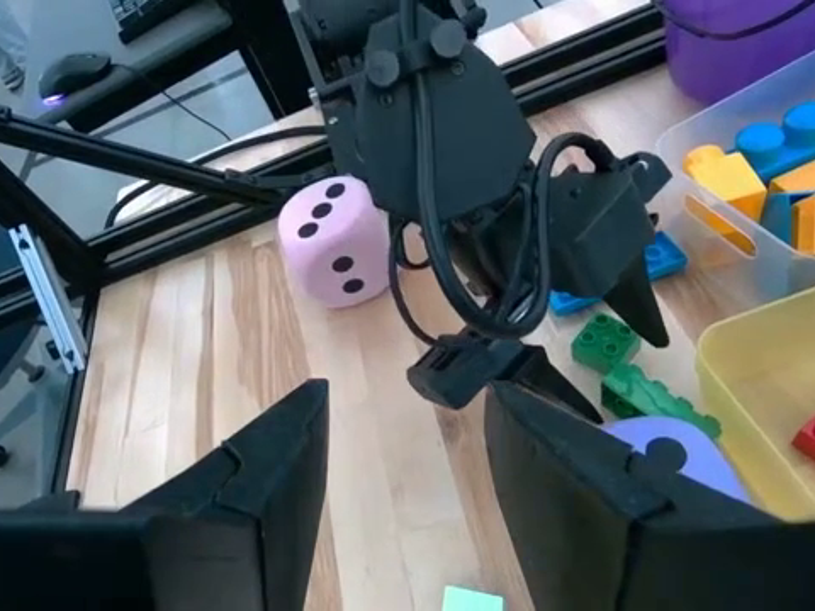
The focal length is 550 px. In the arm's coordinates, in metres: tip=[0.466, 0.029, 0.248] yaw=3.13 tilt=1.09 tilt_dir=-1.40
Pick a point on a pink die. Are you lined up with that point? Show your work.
Pink die: pixel (331, 226)
Going straight down, the gripper lands: below the picture
Offset right in the picture ≈ -0.092 m
Offset up in the picture ≈ 0.261 m
Picture right, in the arm's axes = (cos(yaw), sin(yaw)) = (cos(3.13), sin(3.13)) = (-1.000, 0.012)
Picture up, in the arm's axes = (-sin(yaw), cos(yaw)) = (-0.012, -1.000)
Move = offset right × picture right + offset up × picture up = -0.092 × (-1.000, 0.012) + 0.261 × (-0.012, -1.000) = (0.089, -0.262) m
Target = tip + move = (0.466, 0.029) + (0.089, -0.262) = (0.555, -0.233) m
Length of the move = √(0.089² + (-0.262)²) = 0.277 m
Lined up (within 0.02 m)? 0.277 ≥ 0.02, so no
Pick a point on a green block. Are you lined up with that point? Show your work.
Green block: pixel (607, 341)
Going straight down, the gripper lands: below the picture
Offset right in the picture ≈ 0.076 m
Offset up in the picture ≈ 0.156 m
Picture right, in the arm's axes = (cos(yaw), sin(yaw)) = (cos(3.13), sin(3.13)) = (-1.000, 0.012)
Picture up, in the arm's axes = (-sin(yaw), cos(yaw)) = (-0.012, -1.000)
Move = offset right × picture right + offset up × picture up = 0.076 × (-1.000, 0.012) + 0.156 × (-0.012, -1.000) = (-0.078, -0.155) m
Target = tip + move = (0.466, 0.029) + (-0.078, -0.155) = (0.388, -0.126) m
Length of the move = √((-0.078)² + (-0.155)²) = 0.174 m
Lined up (within 0.02 m)? 0.174 ≥ 0.02, so no
